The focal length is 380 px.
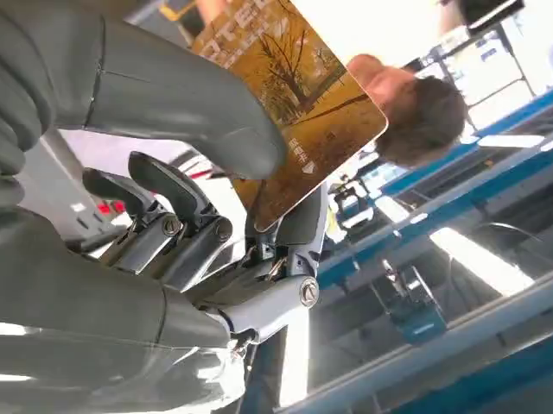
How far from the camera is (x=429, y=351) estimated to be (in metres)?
1.463

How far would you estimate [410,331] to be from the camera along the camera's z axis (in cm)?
144.7

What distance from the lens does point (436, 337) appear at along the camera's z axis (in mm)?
1438

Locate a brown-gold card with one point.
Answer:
[303,96]

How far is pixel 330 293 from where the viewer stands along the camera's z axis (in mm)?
2409

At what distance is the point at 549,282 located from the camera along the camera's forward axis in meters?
1.317

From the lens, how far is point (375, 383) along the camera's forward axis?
1543 mm
